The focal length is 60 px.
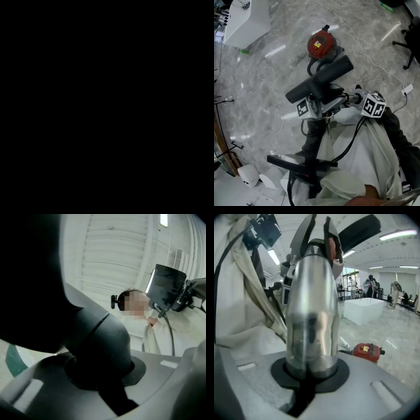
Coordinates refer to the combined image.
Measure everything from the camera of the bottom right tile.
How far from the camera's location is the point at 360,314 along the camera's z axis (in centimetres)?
141.7

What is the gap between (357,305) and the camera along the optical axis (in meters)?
1.47

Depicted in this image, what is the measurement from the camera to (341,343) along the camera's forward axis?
3.718ft

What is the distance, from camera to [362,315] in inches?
55.05

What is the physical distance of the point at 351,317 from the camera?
5.820 feet

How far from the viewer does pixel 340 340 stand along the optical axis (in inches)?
46.83

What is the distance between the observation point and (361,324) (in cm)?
150.5

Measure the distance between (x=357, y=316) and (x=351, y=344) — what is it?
2.826 ft

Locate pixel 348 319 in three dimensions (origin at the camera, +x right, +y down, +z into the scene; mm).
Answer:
(1031, 87, 1903)

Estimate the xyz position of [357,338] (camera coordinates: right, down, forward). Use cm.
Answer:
(87.0, 46.6, 114.3)

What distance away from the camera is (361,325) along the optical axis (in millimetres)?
1513

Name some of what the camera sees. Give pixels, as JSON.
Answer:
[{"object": "nozzle", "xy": [359, 228]}]
